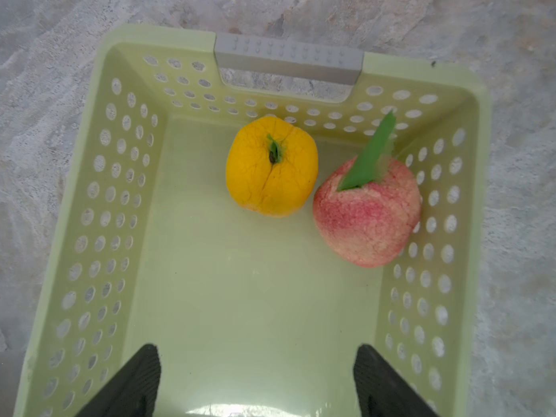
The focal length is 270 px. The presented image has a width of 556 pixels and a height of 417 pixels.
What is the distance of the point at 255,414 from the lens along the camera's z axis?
209 mm

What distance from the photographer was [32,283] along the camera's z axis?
0.213 m

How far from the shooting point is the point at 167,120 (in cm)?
22.4

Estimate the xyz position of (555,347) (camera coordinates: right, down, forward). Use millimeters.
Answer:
(210, 98, 222)

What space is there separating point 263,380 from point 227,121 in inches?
7.74

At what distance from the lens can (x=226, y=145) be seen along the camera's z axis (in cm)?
22.6

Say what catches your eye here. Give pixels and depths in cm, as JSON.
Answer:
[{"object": "pale green basket", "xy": [88, 200], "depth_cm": 15.0}, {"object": "pink peach", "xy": [366, 216], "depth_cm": 16.4}]

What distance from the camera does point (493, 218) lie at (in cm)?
22.8

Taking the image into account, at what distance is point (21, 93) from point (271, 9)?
0.778ft

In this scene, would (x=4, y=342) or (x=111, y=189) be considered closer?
(x=111, y=189)

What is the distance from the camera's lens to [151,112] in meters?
0.200

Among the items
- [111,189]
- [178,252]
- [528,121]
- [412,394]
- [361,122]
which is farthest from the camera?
[528,121]

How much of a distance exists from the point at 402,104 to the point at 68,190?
19.7 cm

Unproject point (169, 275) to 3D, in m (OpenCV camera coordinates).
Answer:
(-0.090, 0.051, 0.214)

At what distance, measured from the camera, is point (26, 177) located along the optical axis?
22.0 cm

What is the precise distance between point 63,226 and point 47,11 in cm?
22.8

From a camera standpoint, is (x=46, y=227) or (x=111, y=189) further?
(x=46, y=227)

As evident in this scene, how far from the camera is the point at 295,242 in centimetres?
22.1
